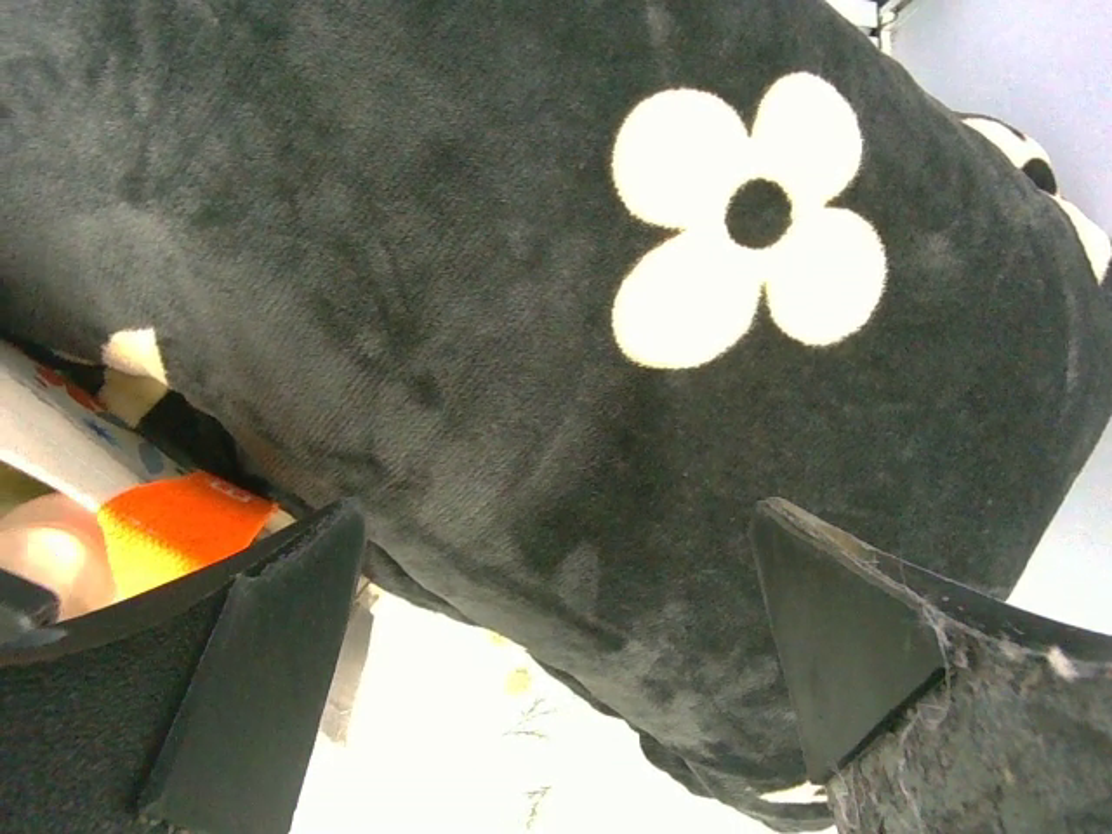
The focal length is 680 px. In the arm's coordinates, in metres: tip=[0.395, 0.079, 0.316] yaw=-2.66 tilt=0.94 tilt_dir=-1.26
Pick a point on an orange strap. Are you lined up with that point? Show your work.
Orange strap: at (167, 529)
Going straight down, the gripper lands at: (500, 488)
Error right in the image ~ -0.100 m
Error up in the image ~ -0.008 m
Image right, in the arm's axes = (cos(yaw), sin(yaw)) = (cos(-2.66), sin(-2.66)) = (-0.886, -0.463)
Image up, in the arm's axes = (-sin(yaw), cos(yaw)) = (0.463, -0.886)
Move = error right * image right + error up * image up = -0.100 * (-0.886, -0.463) + (-0.008) * (0.463, -0.886) = (0.085, 0.053) m
New position = tip + move = (0.395, 0.079) + (0.085, 0.053) = (0.480, 0.132) m
Length of the move = sqrt(0.085**2 + 0.053**2) = 0.100 m
Lined up (within 0.02 m)? 0.100 >= 0.02, so no
